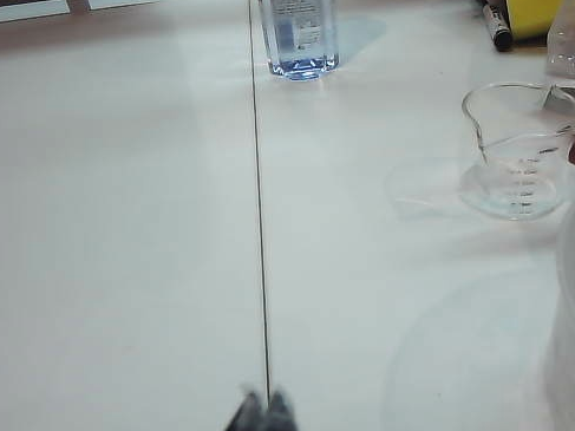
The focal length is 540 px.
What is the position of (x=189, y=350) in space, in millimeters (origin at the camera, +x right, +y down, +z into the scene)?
(-44, 61, 251)

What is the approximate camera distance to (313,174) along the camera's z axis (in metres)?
0.344

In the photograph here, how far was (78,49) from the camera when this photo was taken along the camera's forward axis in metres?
0.557

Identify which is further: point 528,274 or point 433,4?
point 433,4

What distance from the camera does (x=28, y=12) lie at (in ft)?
2.171

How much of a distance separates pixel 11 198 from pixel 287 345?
0.742 feet

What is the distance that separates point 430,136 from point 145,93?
245 mm

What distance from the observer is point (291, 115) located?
40.7 cm

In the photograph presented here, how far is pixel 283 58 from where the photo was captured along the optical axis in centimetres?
44.8

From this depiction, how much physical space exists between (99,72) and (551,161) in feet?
1.325

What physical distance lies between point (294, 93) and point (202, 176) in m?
0.121

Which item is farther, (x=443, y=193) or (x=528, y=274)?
(x=443, y=193)

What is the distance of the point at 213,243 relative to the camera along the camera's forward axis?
0.999ft

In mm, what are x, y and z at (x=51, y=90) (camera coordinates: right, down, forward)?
(-209, -111, 487)

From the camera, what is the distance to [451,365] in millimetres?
227

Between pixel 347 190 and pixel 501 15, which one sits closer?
pixel 347 190

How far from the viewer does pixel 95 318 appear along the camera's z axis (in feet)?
0.897

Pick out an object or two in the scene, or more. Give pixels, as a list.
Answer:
- clear measuring cup (520,147)
